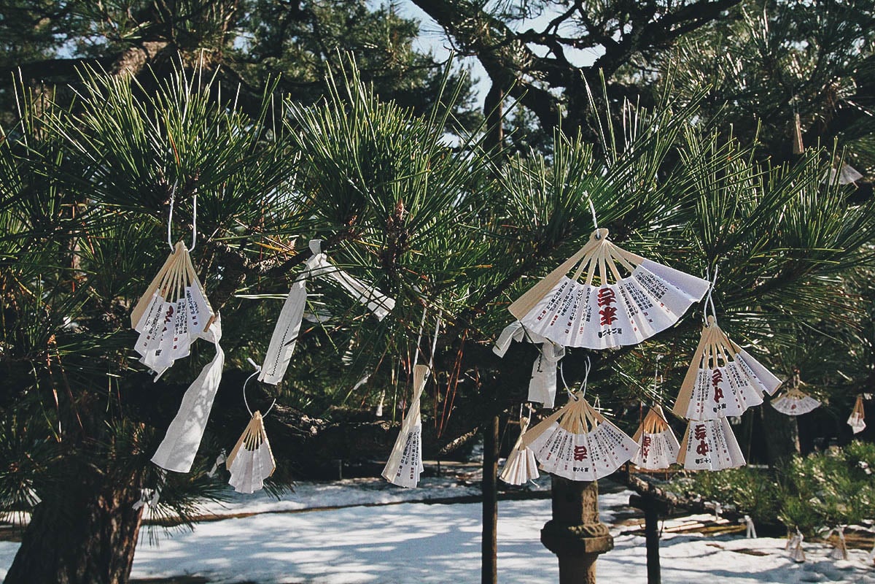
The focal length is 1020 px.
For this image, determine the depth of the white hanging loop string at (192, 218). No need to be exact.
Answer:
About 80 centimetres.
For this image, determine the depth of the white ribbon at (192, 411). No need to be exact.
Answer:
About 81 centimetres.
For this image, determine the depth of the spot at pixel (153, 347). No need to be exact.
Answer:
About 78 centimetres.
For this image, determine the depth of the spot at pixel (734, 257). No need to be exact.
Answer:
About 91 centimetres.
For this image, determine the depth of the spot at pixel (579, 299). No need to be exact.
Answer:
About 77 centimetres.
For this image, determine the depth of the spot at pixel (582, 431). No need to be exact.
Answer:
About 95 centimetres.
